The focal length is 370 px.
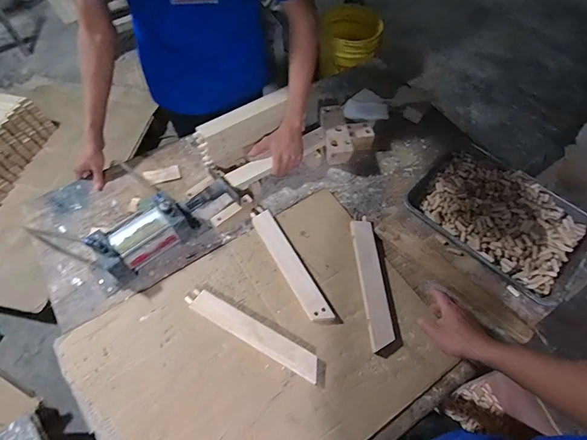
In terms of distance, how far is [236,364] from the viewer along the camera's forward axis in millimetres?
722

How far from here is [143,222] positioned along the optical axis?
30.76 inches

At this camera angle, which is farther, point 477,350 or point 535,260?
point 535,260

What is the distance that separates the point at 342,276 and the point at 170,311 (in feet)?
1.217

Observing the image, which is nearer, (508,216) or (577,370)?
(577,370)

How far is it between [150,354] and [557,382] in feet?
2.210

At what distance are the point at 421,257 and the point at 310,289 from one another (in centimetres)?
25.8

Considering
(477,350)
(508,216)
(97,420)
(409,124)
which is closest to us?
(477,350)

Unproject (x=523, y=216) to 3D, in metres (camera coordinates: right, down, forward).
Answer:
(0.527, -0.009, 0.842)

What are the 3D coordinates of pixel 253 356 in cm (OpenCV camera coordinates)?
(-7.8, 26.9, 72.3)

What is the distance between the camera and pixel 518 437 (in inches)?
48.97

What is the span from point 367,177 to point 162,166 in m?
0.545

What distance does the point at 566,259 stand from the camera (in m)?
0.815

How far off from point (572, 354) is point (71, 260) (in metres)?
1.789

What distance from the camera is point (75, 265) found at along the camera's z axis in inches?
32.74

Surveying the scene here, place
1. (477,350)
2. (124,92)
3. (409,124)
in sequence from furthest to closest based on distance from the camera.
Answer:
(124,92)
(409,124)
(477,350)

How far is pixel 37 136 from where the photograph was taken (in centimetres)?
183.7

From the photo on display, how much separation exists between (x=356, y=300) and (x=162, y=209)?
0.454 m

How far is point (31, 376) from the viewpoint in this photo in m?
1.381

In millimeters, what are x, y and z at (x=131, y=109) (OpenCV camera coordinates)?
(-904, -615, 2056)

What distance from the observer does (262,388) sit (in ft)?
2.319

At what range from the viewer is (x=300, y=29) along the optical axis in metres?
0.840

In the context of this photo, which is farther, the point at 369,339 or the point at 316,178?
the point at 316,178
